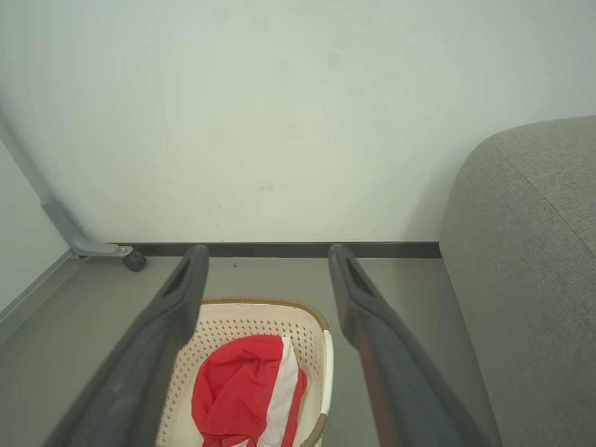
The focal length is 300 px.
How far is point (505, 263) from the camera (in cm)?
32.6
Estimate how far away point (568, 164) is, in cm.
31.1
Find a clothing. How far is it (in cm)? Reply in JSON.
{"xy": [246, 388], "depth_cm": 49.0}
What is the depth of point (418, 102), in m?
0.50
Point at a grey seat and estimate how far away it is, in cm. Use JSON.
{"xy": [566, 261], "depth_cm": 25.2}
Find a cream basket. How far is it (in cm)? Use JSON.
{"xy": [249, 316], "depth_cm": 51.8}
